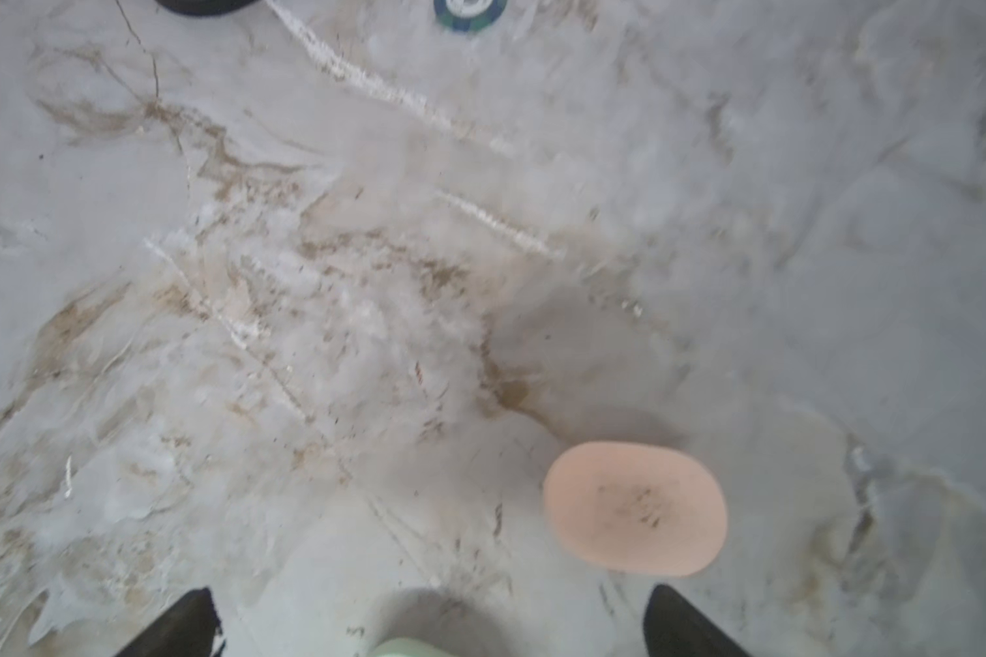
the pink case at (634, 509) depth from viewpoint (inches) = 5.9
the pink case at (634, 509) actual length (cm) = 6.0
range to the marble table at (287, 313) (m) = 0.214
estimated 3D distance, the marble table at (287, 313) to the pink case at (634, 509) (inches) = 6.7
